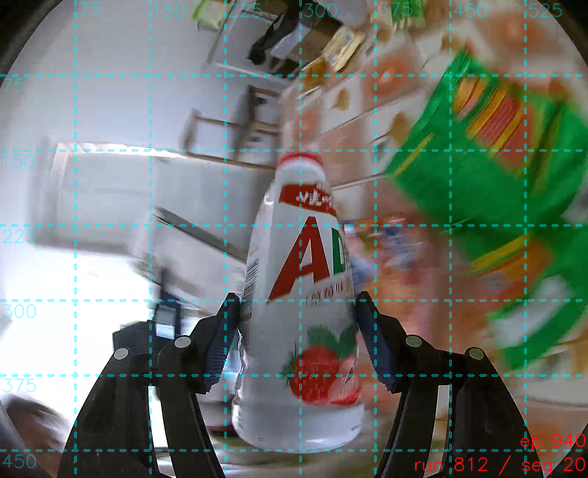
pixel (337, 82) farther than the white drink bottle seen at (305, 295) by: 15.8 cm
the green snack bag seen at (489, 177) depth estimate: 10.0 cm
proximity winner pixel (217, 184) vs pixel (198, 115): pixel (198, 115)
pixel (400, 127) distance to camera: 17.4 cm
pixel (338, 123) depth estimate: 25.3 cm
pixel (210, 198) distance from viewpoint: 174.5 cm
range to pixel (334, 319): 9.5 cm
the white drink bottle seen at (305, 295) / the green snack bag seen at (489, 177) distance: 13.3 cm
